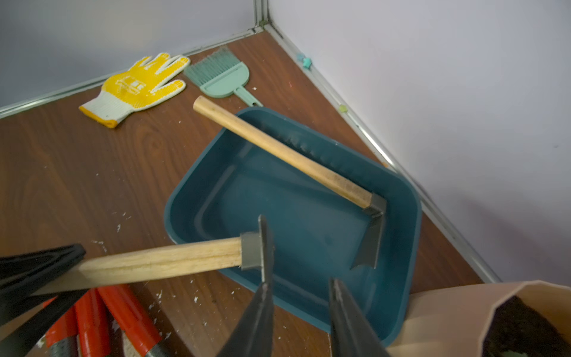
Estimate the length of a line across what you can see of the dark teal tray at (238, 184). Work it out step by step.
Physical size: about 35.1 cm
Edges: (195, 162), (411, 279)
Apparent size = sqrt((411 - 195)^2 + (279 - 162)^2) = 246 px
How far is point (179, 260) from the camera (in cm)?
17.9
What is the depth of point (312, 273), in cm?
33.8
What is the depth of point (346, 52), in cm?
41.5
